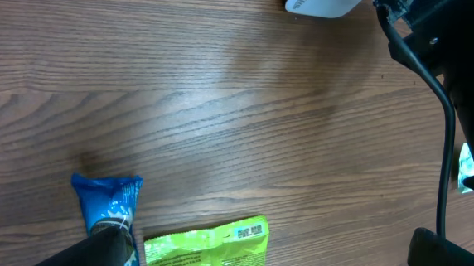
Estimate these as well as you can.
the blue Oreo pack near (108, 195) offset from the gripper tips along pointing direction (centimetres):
13.4
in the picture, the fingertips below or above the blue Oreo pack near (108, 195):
below
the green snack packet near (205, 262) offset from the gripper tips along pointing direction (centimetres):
14.3
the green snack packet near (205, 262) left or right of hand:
left
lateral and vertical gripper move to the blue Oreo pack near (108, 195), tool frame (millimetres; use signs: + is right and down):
(-144, 78)
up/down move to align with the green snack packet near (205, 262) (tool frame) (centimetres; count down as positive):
17.6
